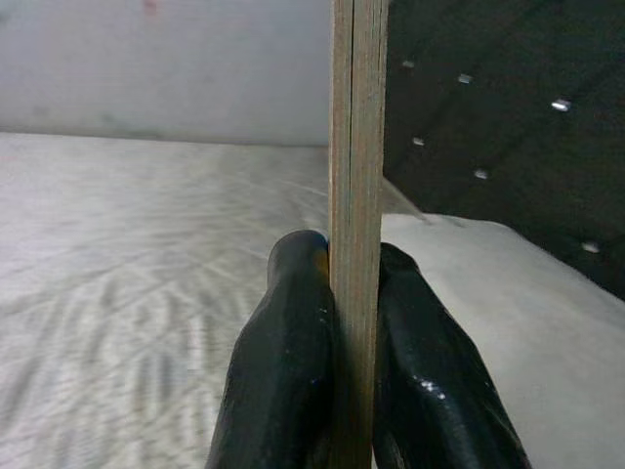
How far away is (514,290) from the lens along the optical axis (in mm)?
505

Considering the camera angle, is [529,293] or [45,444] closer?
[45,444]

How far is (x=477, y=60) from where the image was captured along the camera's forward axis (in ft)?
2.826

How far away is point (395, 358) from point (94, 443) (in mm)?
485

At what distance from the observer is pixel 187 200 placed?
0.950 meters

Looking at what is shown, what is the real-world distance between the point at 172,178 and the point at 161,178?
0.027m

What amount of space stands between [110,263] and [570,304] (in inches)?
27.95

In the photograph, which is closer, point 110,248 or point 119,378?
point 119,378

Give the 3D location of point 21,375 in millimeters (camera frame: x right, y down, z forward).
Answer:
(-357, 172, 483)

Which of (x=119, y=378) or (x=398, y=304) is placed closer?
(x=398, y=304)

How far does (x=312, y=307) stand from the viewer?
0.066 meters

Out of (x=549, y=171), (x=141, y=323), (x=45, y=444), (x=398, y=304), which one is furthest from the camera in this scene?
(x=549, y=171)

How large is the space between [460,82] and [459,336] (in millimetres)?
974

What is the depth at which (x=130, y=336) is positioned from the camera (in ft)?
1.840

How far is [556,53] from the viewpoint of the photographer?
0.684 m

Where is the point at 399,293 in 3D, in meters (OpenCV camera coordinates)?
(0.015, 0.011, 0.071)

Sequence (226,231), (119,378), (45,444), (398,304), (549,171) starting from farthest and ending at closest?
(226,231), (549,171), (119,378), (45,444), (398,304)

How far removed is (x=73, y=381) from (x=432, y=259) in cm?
50.5

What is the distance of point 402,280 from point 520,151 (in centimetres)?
80.2

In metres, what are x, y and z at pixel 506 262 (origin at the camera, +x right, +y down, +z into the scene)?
(0.274, 0.040, 0.565)

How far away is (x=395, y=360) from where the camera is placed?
61 millimetres

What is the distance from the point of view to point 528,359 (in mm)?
422

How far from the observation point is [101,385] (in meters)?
0.486
